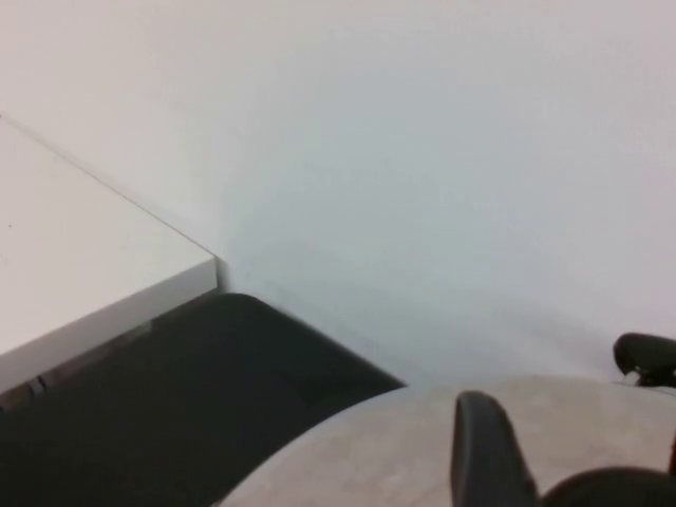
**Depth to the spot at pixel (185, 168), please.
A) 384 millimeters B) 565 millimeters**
B)

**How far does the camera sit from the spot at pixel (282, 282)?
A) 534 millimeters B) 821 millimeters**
A)

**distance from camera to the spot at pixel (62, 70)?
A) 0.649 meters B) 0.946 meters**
A)

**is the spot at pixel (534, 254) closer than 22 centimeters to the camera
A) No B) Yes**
A)

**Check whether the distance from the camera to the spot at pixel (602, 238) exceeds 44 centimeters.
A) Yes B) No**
B)

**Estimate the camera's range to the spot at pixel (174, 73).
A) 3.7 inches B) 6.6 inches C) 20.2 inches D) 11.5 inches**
C)

